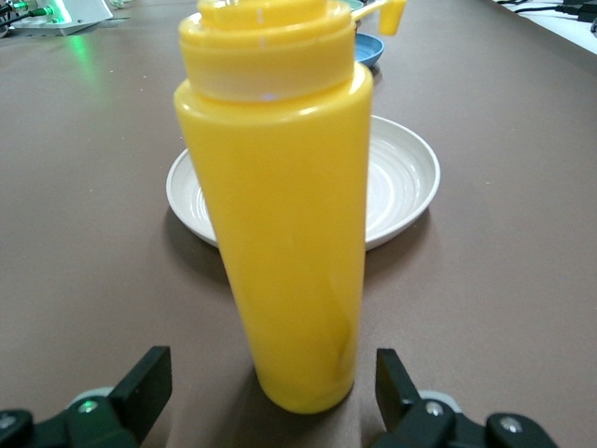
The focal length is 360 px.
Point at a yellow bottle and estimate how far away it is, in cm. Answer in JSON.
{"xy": [272, 103], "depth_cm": 7.2}
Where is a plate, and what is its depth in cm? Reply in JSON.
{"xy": [403, 184], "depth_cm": 26.7}
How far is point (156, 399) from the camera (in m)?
0.135
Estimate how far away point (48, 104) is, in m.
0.477
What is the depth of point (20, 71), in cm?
60.0
